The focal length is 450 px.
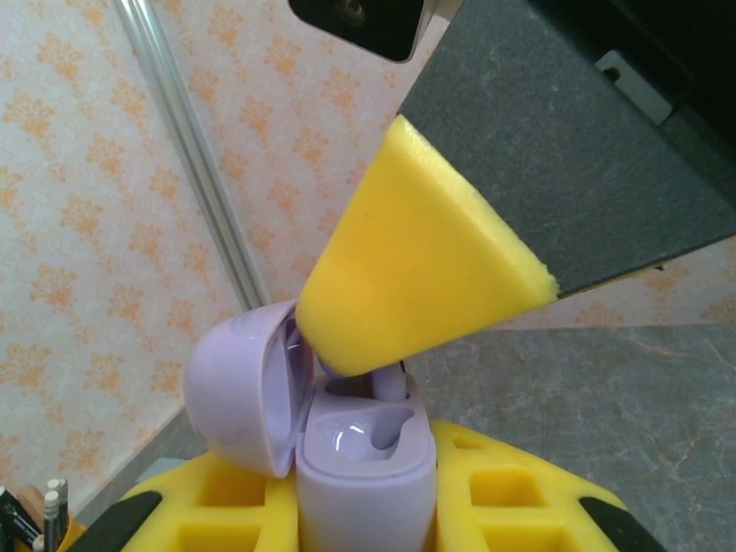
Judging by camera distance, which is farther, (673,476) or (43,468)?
(43,468)

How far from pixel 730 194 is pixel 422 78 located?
0.158 feet

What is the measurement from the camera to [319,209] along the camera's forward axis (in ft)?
2.274

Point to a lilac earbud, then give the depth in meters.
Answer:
(391, 383), 0.079 meters

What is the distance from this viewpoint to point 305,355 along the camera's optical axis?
0.285 ft

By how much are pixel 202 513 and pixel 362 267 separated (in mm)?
40

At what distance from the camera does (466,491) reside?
61 millimetres

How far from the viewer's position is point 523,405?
462 mm

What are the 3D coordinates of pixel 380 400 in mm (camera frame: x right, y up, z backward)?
(3, -21, -77)

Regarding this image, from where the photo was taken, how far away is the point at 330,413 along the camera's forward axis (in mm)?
70

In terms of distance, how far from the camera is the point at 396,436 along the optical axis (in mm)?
71

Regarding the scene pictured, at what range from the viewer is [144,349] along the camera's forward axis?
0.628m

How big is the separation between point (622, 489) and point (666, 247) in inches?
14.61

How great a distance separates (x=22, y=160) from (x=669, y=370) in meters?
0.732

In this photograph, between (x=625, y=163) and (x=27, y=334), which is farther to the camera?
(x=27, y=334)

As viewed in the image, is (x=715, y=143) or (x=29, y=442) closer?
(x=715, y=143)

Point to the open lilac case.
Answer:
(365,483)

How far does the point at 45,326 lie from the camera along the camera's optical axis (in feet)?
1.694

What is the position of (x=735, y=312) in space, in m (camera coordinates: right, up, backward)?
(0.446, -0.042, -0.535)
